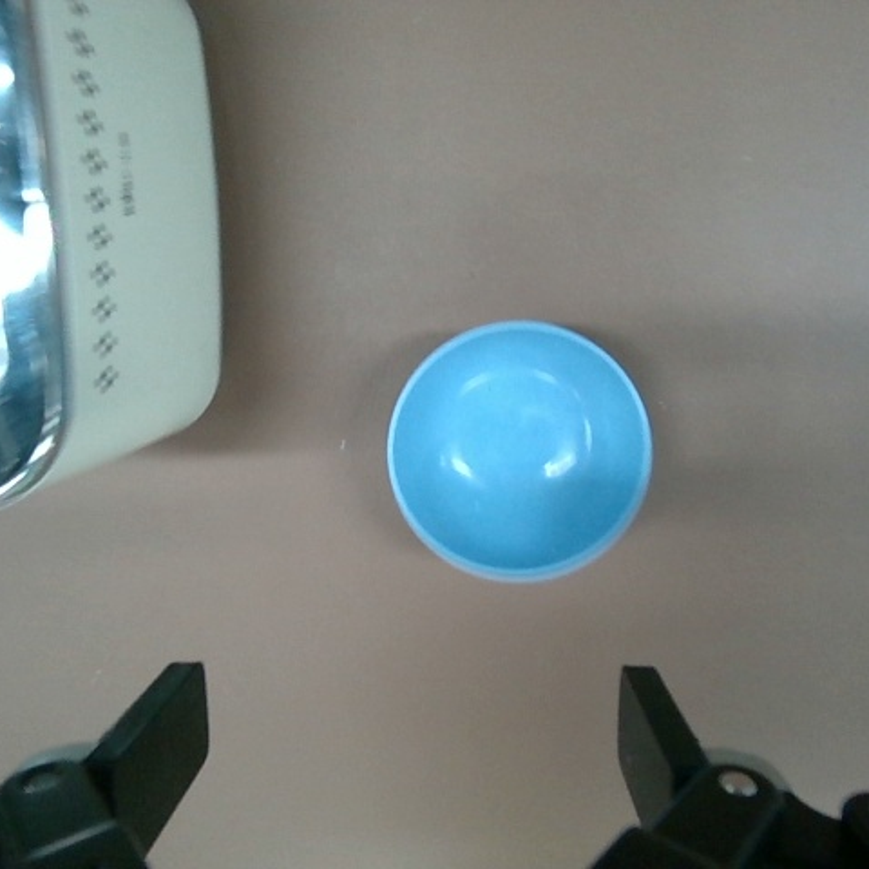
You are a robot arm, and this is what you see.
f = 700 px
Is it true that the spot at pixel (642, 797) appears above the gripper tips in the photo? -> No.
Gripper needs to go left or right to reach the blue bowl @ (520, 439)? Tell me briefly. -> My answer: right.
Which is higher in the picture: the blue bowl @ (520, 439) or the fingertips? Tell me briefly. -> In the picture, the blue bowl @ (520, 439) appears higher than the fingertips.
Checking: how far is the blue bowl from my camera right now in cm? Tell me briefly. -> Close to 39.4 centimetres.
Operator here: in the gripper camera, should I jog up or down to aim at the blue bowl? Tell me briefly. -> Up, as the camera sees it.
